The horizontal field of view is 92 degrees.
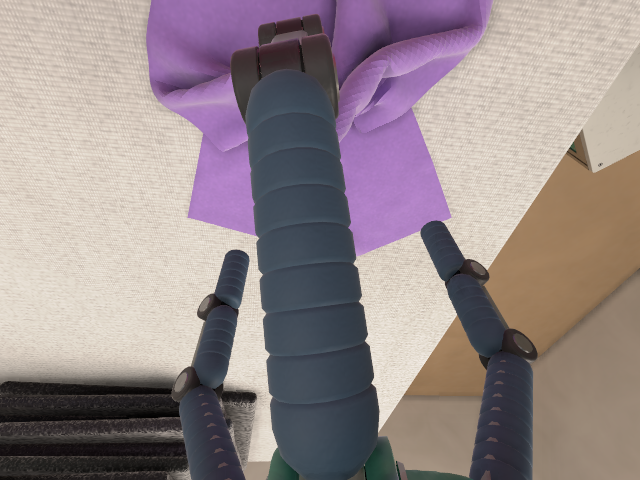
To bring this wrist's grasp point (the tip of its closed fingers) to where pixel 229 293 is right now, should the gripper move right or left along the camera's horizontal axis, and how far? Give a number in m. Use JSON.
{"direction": "left", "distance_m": 0.052}

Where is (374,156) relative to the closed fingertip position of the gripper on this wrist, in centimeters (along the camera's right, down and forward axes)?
(5.4, -6.3, 15.1)

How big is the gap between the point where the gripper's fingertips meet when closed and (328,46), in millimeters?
122

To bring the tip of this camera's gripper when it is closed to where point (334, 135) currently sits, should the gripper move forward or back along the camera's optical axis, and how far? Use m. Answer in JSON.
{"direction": "back", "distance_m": 0.123}

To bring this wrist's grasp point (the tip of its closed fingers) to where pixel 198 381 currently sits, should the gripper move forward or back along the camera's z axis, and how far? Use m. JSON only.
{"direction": "back", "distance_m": 0.037}

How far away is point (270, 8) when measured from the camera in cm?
24.0

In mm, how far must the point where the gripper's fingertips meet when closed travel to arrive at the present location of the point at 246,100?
121

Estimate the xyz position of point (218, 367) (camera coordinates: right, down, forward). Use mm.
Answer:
(-46, 58, 142)

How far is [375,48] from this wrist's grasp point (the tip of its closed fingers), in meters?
0.16

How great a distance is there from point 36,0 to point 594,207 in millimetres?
1773

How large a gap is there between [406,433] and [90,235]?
103.36 inches

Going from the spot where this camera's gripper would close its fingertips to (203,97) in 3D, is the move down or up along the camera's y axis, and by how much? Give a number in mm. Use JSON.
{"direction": "up", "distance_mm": 92}

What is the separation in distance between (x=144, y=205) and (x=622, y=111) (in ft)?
3.38

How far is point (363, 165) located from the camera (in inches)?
13.05

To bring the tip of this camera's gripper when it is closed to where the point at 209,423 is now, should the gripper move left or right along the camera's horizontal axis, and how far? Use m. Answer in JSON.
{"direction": "left", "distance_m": 0.044}

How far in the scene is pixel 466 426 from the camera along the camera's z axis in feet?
7.98

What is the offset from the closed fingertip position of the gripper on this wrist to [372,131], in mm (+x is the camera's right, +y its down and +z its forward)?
(49, -82, 132)

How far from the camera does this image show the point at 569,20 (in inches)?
9.95

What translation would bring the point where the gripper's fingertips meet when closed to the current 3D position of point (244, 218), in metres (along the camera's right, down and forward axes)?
(-0.093, -0.001, 0.198)

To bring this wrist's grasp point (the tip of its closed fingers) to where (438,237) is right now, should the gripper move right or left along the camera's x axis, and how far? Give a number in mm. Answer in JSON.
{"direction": "right", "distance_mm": 65}
